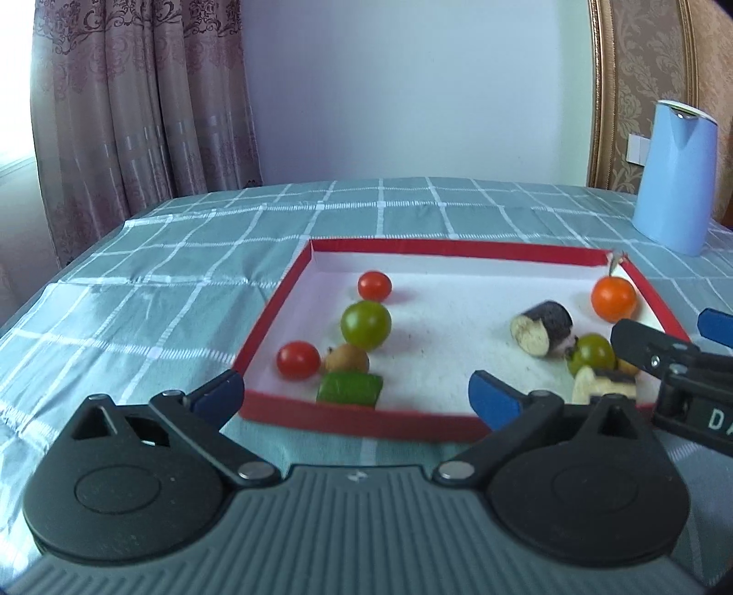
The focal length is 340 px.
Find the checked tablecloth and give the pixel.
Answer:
[183,274]

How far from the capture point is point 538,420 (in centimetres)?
7.5

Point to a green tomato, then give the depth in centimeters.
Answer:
(365, 324), 22.4 centimeters

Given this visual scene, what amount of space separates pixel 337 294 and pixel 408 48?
1.011m

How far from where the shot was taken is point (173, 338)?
0.260 metres

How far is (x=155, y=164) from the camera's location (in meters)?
0.809

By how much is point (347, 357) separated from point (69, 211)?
2.863 feet

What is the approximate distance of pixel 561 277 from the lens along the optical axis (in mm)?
295

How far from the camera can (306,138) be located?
3.881 feet

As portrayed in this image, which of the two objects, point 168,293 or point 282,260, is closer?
point 168,293

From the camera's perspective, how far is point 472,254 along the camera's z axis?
12.03 inches

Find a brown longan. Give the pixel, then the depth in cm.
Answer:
[347, 359], 19.8 cm

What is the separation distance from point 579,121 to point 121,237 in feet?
4.147

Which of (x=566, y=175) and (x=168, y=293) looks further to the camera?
(x=566, y=175)

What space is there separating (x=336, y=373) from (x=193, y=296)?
0.205 meters

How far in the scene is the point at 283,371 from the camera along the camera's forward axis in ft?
0.689

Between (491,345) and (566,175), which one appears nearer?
(491,345)

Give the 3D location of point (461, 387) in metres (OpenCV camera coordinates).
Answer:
(0.066, 0.062, 0.202)

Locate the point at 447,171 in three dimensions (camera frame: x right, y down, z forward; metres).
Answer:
(0.309, -0.404, 1.093)

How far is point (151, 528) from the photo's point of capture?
3.8 cm

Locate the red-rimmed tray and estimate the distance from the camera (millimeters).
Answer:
(293,419), 177 millimeters
